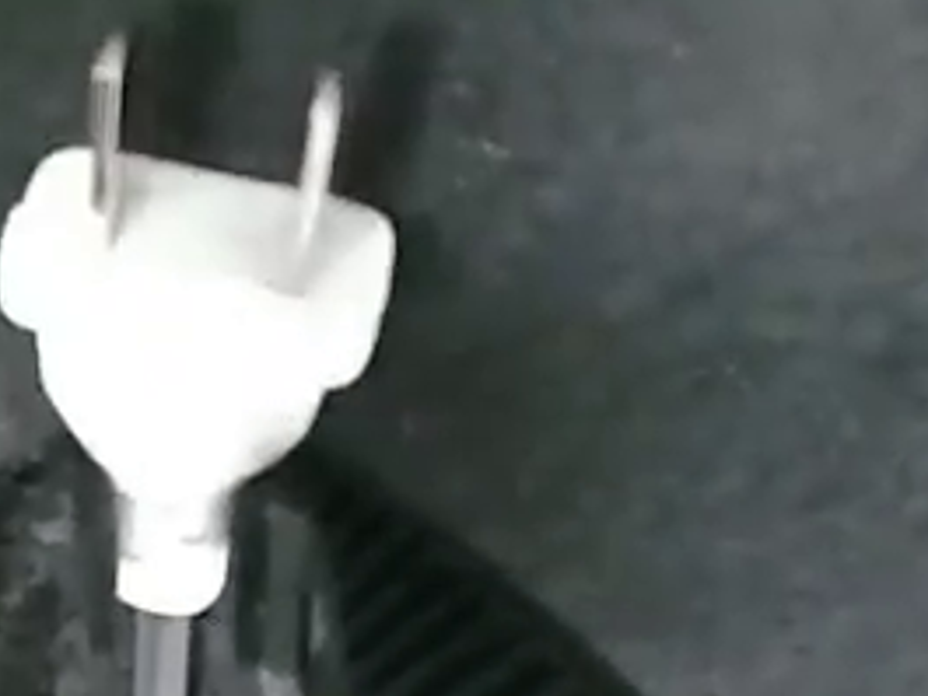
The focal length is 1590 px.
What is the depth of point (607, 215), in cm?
10.7
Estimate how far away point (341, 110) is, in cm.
10.3
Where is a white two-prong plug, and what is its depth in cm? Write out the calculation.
Location: (201, 302)
Endpoints: (9, 217), (327, 393)
Size in the image = √((327 − 9)² + (393 − 217)²) = 363 px
Physical size ≈ 2.4 cm
Distance from the camera = focal length × physical size / size in the image = 1590 × 2.4 / 363 = 10.5 cm
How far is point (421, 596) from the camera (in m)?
0.108
